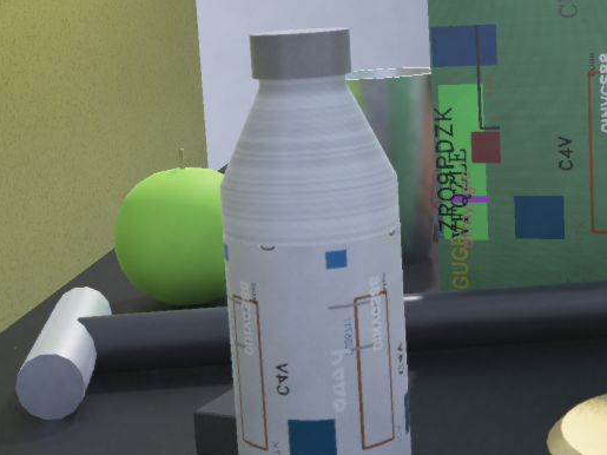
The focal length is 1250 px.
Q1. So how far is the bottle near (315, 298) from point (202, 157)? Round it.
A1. around 128 cm

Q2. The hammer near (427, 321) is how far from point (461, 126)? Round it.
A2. around 11 cm

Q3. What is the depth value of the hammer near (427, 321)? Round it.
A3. around 54 cm

